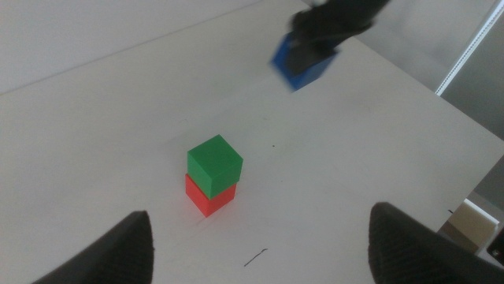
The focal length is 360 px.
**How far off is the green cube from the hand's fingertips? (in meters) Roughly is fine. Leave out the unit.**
0.32

